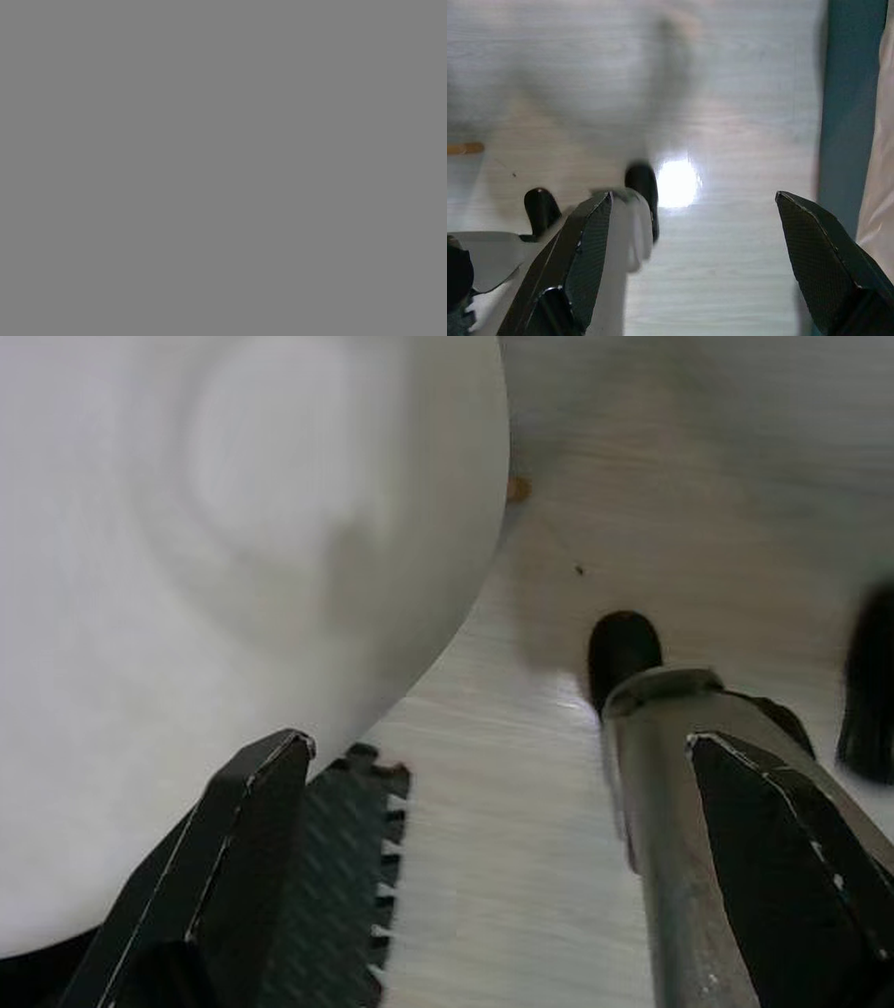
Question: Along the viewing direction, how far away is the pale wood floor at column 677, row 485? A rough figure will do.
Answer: It's roughly 55 cm from the lens.

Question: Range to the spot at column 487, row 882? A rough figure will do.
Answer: Close to 68 cm.

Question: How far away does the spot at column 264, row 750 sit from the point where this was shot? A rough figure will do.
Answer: About 10 cm.

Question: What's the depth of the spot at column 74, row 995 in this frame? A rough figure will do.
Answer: 6 cm, roughly.

